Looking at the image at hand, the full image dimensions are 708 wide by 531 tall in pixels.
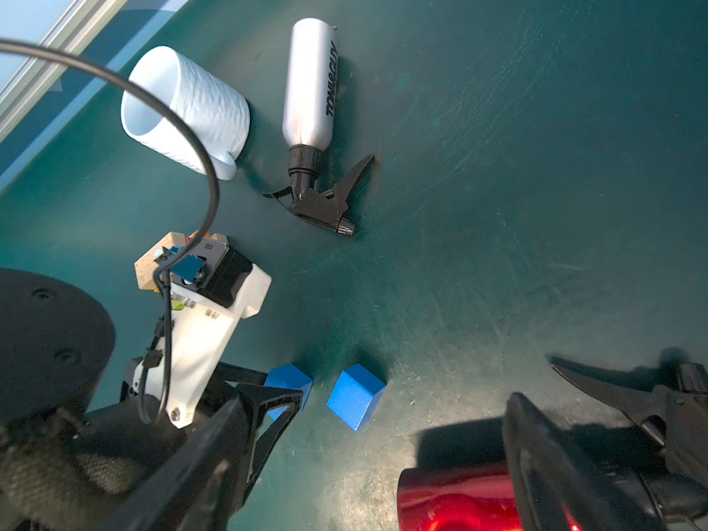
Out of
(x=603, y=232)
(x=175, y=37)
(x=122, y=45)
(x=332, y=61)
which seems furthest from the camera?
(x=122, y=45)

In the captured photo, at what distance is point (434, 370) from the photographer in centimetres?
23.4

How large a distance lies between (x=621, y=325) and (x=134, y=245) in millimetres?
528

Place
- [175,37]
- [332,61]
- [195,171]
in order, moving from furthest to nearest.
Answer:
[175,37] → [195,171] → [332,61]

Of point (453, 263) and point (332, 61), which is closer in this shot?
point (453, 263)

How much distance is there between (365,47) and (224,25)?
232 mm

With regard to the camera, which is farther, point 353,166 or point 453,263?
point 353,166

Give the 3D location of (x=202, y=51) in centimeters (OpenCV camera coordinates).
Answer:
(-20.9, -27.7, 40.2)

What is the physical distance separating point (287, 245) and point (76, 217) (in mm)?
426

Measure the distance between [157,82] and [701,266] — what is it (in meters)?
0.49

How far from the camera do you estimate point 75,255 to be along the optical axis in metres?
0.48

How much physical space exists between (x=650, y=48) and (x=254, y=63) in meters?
0.38

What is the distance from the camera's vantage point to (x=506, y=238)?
21.8cm

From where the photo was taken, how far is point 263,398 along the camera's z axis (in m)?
0.20

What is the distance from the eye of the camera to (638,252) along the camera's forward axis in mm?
184

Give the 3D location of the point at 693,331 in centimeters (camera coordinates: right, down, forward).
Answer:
(20.1, 3.6, 17.0)

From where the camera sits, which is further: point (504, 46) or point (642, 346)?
point (504, 46)

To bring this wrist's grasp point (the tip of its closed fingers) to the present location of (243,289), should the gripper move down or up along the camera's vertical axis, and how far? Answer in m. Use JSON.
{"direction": "up", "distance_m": 0.031}

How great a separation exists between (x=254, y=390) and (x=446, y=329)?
143mm

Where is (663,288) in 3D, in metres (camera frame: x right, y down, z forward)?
(0.192, 0.013, 0.177)

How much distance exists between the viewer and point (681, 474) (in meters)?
0.15

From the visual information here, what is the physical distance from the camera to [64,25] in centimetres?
39.2

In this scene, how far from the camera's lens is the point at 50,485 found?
0.394 ft

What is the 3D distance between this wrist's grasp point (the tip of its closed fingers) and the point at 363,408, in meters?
0.14

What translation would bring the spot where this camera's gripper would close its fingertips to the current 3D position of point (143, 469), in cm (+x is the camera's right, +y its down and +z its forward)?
(-9.9, 4.3, 5.0)

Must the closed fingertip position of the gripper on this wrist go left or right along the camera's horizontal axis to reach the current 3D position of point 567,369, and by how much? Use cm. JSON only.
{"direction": "right", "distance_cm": 13.3}

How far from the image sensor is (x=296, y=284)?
298 millimetres
